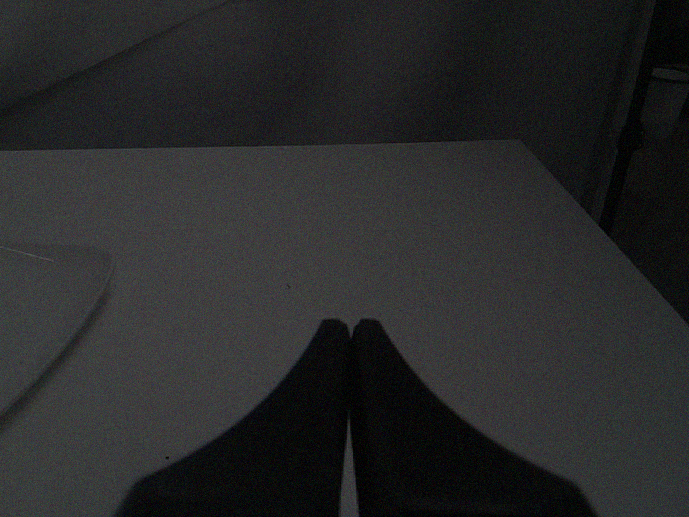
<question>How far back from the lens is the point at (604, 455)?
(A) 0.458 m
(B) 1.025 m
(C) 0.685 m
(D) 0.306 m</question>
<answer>(D) 0.306 m</answer>
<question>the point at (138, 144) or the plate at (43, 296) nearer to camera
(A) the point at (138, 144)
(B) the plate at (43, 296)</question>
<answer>(B) the plate at (43, 296)</answer>
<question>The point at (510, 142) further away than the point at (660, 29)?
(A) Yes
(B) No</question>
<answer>(B) No</answer>
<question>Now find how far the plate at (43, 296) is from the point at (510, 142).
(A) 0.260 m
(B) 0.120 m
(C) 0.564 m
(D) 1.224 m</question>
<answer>(C) 0.564 m</answer>
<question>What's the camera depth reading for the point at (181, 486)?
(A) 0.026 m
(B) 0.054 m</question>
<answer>(B) 0.054 m</answer>
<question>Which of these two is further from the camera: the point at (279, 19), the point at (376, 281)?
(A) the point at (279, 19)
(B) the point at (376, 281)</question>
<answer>(A) the point at (279, 19)</answer>
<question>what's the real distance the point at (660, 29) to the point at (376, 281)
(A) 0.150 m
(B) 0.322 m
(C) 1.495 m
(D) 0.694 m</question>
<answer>(D) 0.694 m</answer>
